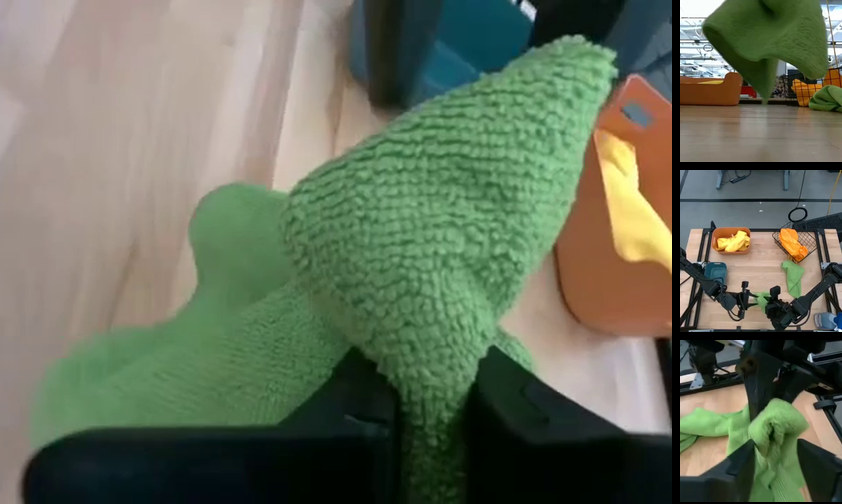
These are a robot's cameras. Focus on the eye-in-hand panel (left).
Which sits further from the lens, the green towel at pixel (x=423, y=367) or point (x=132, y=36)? point (x=132, y=36)
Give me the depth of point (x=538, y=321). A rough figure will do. ~426 mm
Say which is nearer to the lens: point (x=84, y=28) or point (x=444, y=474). point (x=444, y=474)
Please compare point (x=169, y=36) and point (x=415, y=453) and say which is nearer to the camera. point (x=415, y=453)
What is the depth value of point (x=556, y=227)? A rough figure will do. ~83 mm
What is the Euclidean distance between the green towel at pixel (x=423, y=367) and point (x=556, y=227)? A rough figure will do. ~37 mm
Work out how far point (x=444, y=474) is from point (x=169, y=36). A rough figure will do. ~323 mm
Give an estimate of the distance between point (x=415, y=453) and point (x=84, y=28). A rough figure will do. ~310 mm
